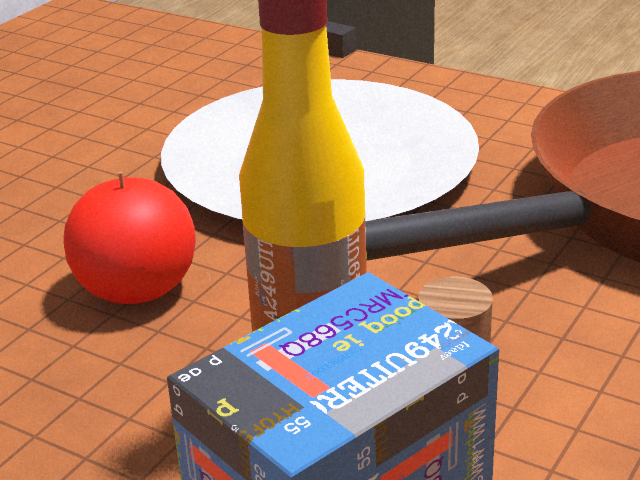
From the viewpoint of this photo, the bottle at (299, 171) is 52.9 cm away.
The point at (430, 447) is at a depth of 39.6 cm.
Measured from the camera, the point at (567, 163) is 82.1 cm away.
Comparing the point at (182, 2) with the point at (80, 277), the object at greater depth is the point at (182, 2).
